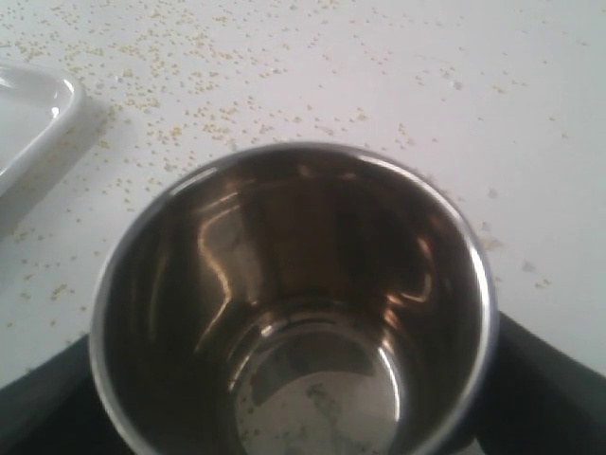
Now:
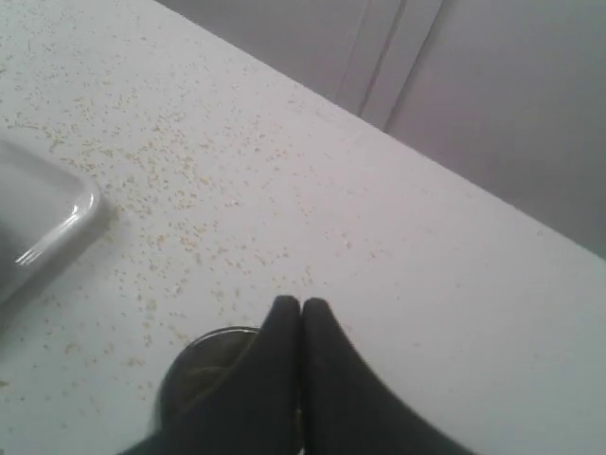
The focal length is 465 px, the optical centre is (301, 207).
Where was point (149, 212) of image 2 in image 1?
[156, 105]
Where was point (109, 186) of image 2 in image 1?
[100, 86]
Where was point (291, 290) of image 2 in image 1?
moved
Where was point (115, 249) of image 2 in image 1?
[115, 155]
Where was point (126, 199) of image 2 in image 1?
[124, 96]
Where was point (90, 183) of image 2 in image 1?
[75, 87]
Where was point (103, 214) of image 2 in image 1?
[94, 117]
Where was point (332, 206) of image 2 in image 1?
[417, 45]
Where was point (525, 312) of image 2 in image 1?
out of view
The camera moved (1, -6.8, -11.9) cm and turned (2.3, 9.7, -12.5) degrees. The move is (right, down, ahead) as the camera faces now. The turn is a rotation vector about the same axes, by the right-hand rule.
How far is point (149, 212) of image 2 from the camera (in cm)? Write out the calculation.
In image 1: (156, 105)
Lens distortion: small
With the camera's turn undone = (156, 105) rotated by (-2.3, -9.7, 12.5) degrees = (92, 79)
Disparity in y = 79 - 212 = -133 px
Pixels from centre = 79 - 207 = -128 px
Depth = (focal length * move down - pixels from centre * move ahead) / disparity = (465 * (-6.8) - (-128) * (-11.9)) / (-133) = (-3162 - 1523.2) / (-133) = -4685.2 / (-133) = 35.2 cm
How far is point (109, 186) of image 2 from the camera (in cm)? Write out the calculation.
In image 1: (100, 86)
Lens distortion: small
With the camera's turn undone = (100, 86) rotated by (-2.3, -9.7, 12.5) degrees = (35, 43)
Disparity in y = 43 - 186 = -143 px
Pixels from centre = 43 - 207 = -164 px
Depth = (focal length * move down - pixels from centre * move ahead) / disparity = (465 * (-6.8) - (-164) * (-11.9)) / (-143) = (-3162 - 1951.6) / (-143) = -5113.6 / (-143) = 35.8 cm
